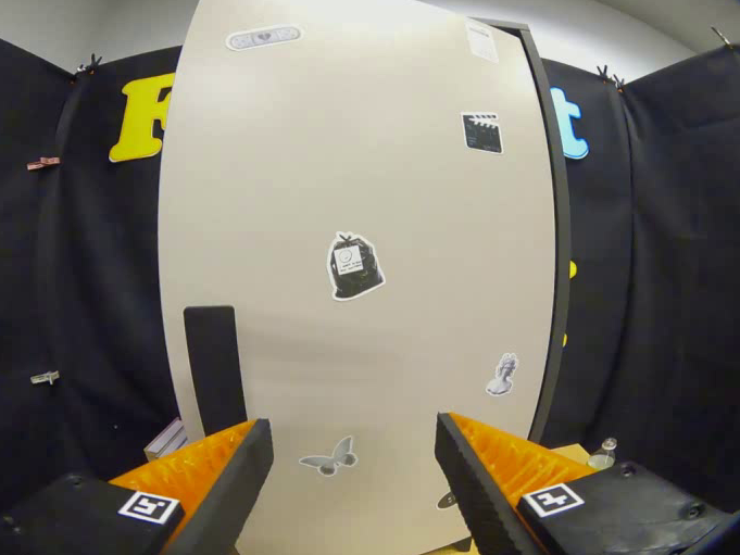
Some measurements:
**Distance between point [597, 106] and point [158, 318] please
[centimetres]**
147.3

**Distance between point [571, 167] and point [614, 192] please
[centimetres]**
17.6

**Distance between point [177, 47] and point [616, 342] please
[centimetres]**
168.2

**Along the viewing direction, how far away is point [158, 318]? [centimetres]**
77.9

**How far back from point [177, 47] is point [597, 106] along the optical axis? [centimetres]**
12.5

